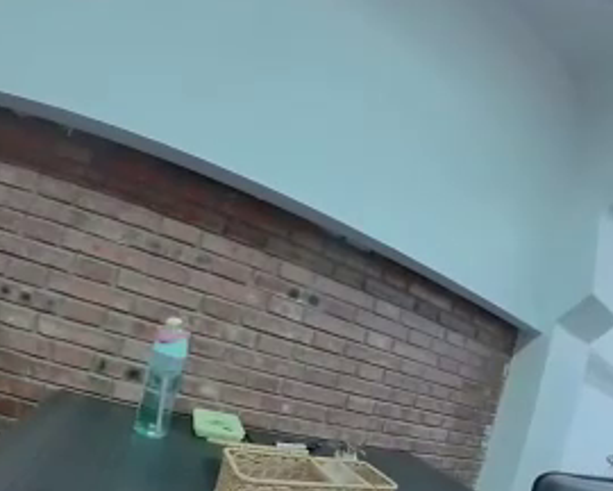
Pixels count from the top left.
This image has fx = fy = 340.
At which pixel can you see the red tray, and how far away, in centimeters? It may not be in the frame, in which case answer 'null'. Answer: null
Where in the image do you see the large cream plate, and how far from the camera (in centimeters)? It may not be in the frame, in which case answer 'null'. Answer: null
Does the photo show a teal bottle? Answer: yep
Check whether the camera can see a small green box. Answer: yep
